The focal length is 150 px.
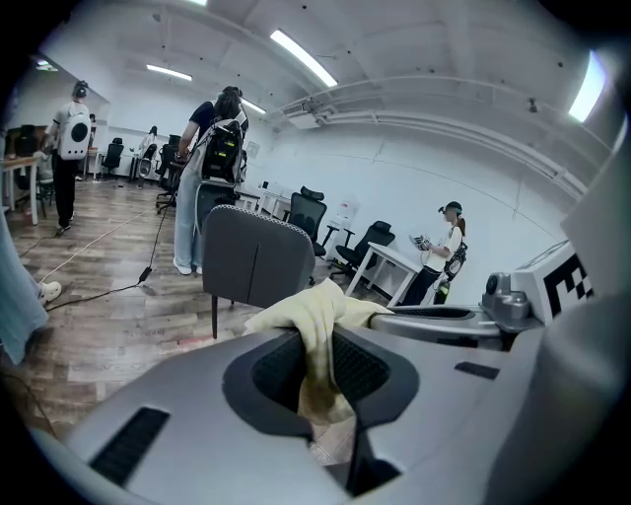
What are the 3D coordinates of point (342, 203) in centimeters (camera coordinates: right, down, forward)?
(46.9, -88.4, 258.8)

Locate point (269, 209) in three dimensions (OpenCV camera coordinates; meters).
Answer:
(-1.438, -1.325, 4.366)

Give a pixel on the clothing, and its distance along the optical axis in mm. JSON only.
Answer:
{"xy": [317, 346], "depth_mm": 88}

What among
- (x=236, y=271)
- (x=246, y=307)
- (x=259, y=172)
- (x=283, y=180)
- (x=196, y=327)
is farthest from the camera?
(x=259, y=172)

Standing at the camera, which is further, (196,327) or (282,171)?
(282,171)

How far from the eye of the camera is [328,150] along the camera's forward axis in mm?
3082

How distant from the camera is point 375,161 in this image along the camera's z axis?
94.74 inches

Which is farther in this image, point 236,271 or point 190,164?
point 190,164

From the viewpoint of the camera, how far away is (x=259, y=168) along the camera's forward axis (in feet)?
15.60

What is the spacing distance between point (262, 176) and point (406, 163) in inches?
183.96

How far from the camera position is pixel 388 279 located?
7.272 ft

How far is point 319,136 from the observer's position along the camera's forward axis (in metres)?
3.27

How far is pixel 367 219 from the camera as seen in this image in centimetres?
248.9

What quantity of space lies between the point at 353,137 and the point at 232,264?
352.7cm

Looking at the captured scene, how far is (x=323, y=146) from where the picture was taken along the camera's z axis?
3.17 meters

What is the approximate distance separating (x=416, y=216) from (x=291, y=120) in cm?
386.6

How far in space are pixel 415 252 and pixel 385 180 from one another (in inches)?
50.95

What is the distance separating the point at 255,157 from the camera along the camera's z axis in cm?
447.4
